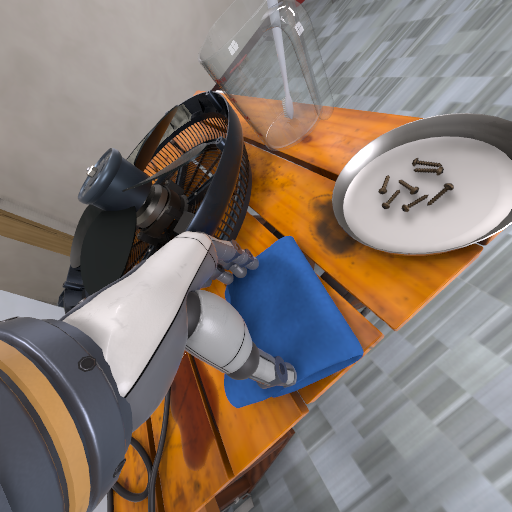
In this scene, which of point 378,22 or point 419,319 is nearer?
point 419,319

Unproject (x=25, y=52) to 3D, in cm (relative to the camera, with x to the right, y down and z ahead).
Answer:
(-202.0, -178.4, 182.3)

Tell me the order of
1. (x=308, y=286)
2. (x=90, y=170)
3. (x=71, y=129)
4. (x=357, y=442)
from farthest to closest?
(x=71, y=129) > (x=357, y=442) > (x=90, y=170) > (x=308, y=286)

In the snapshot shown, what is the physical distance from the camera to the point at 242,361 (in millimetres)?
108

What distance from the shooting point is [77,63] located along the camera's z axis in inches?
78.64

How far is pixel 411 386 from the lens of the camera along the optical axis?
662 mm

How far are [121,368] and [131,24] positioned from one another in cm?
323.6

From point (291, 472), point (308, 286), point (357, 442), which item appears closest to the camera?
point (308, 286)

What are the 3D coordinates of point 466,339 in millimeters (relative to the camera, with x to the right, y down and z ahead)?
(641, 254, 634)

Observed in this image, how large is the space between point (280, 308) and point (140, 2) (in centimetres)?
323.8

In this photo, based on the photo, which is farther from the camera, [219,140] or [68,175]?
[68,175]

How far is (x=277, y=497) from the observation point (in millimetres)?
748

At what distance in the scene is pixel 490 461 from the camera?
53.0cm

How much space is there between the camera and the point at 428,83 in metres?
1.035

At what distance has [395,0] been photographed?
4.633 ft

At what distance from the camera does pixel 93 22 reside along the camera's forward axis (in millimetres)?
1910

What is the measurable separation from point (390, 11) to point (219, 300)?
230.3 cm

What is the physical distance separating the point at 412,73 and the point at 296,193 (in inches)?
57.10

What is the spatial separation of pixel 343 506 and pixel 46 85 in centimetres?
356.1

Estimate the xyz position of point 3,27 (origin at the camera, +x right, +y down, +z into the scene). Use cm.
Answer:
(-207.2, -187.5, 170.7)

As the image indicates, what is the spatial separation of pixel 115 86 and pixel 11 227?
1.837 m

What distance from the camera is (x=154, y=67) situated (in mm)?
2272

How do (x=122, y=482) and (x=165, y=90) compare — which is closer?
(x=122, y=482)
